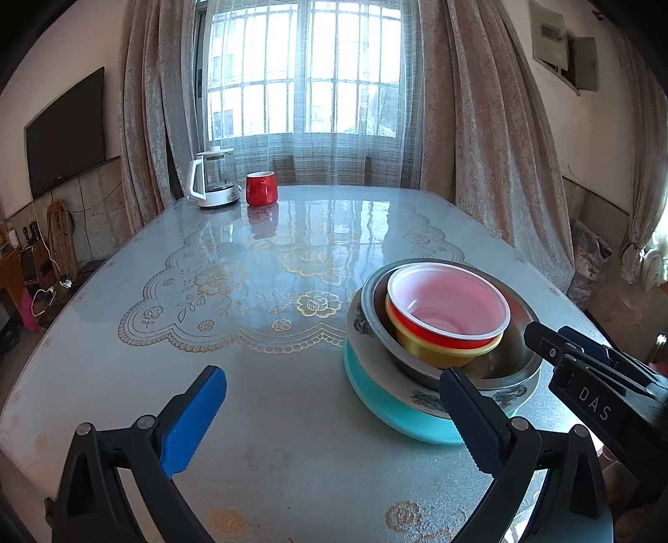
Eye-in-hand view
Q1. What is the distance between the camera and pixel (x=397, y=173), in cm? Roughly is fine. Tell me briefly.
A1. From the lens, pixel (x=397, y=173) is about 109 centimeters away.

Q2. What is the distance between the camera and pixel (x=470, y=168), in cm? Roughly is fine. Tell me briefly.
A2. From the lens, pixel (x=470, y=168) is about 84 centimeters away.

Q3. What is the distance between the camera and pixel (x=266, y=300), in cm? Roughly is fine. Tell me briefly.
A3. From the lens, pixel (x=266, y=300) is about 33 centimeters away.

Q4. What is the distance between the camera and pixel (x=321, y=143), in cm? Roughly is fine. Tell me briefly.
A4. From the lens, pixel (x=321, y=143) is about 101 centimeters away.

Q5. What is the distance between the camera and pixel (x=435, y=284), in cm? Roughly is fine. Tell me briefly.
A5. From the lens, pixel (x=435, y=284) is about 25 centimeters away.

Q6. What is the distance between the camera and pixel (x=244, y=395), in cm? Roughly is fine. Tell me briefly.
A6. From the lens, pixel (x=244, y=395) is about 21 centimeters away.

